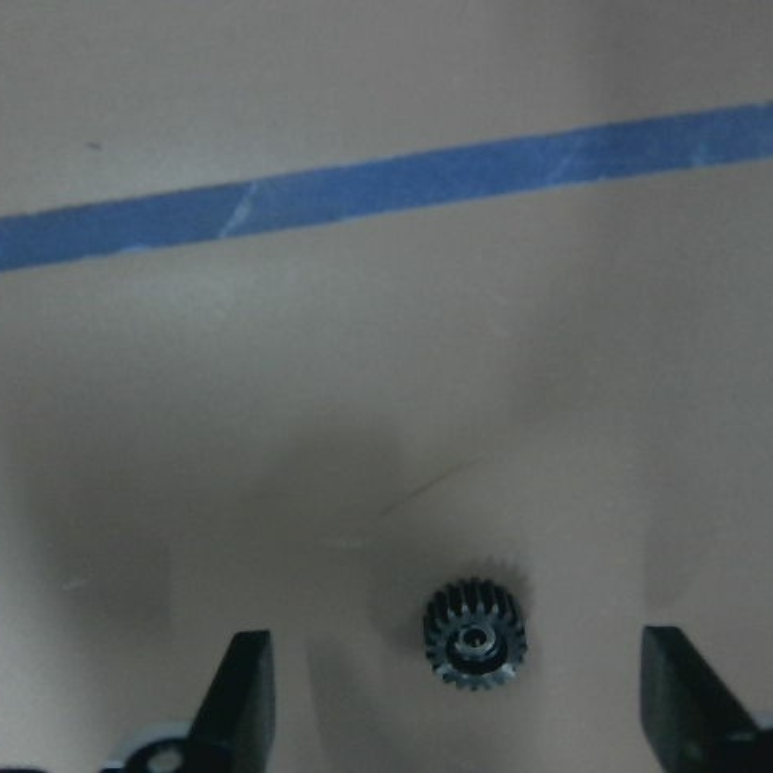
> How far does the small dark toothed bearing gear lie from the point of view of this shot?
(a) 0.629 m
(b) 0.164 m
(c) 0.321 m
(b) 0.164 m
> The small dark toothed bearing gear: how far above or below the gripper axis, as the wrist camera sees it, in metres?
up: 0.003 m
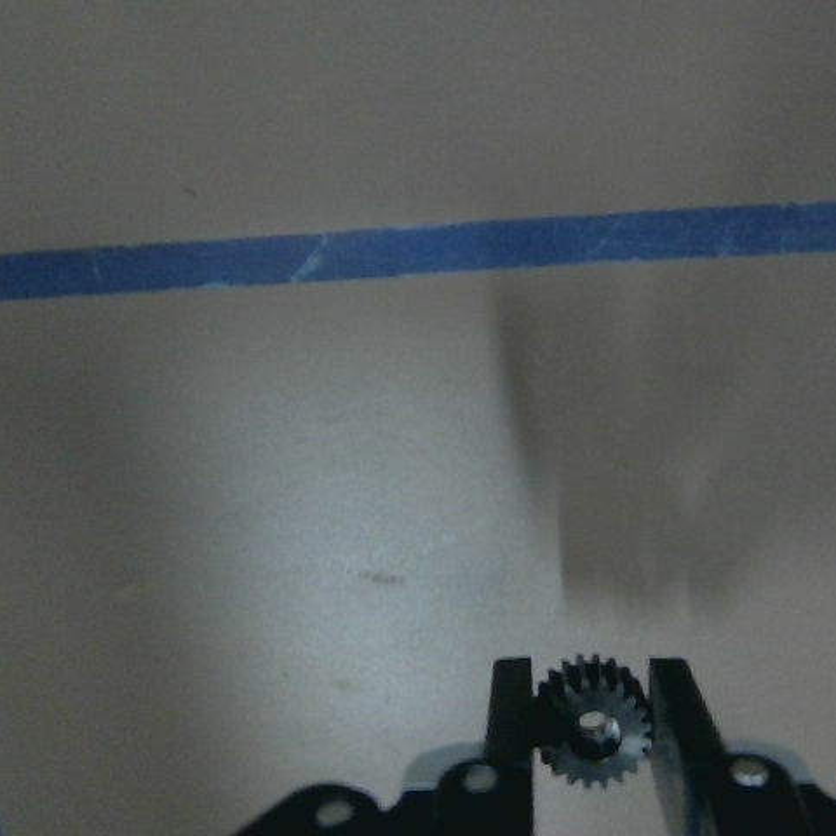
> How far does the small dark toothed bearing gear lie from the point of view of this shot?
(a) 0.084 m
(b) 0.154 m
(b) 0.154 m
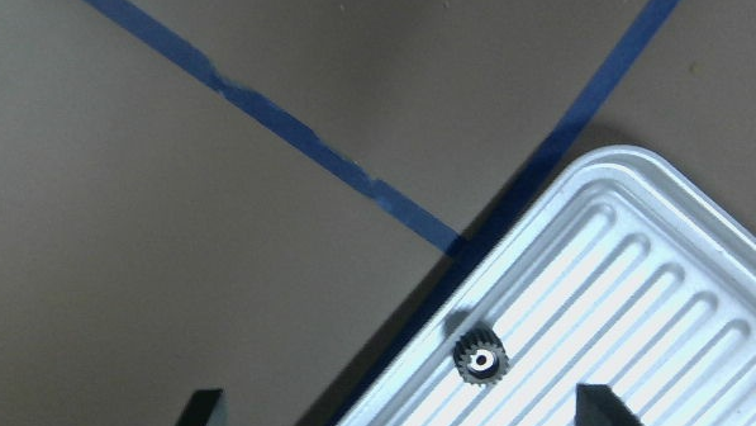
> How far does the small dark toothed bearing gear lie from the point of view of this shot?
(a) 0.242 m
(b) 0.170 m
(a) 0.242 m
